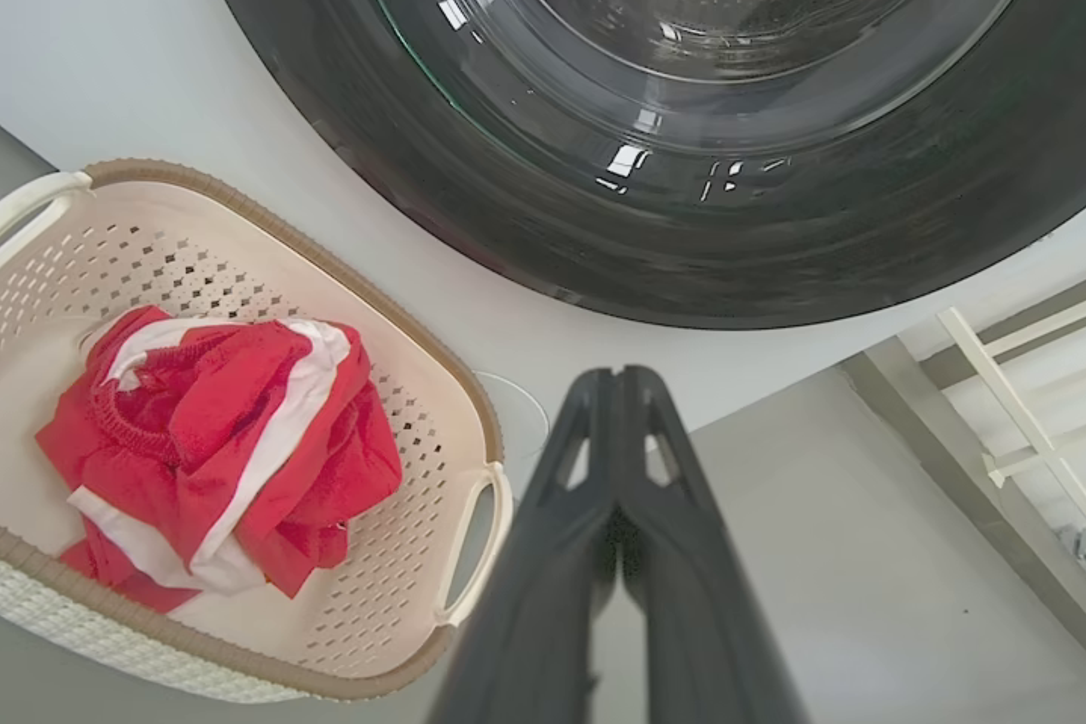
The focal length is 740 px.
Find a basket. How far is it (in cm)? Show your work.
Location: (139, 233)
Endpoints: (71, 649), (316, 245)
Apparent size = √((316 − 71)² + (649 − 245)²) = 472 px
True size ≈ 24.7 cm
Depth = focal length × true size ÷ apparent size = 740 × 24.7 ÷ 472 = 38.7 cm
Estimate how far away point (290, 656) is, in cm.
45.8
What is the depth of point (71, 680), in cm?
38.1
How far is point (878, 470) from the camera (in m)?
1.489
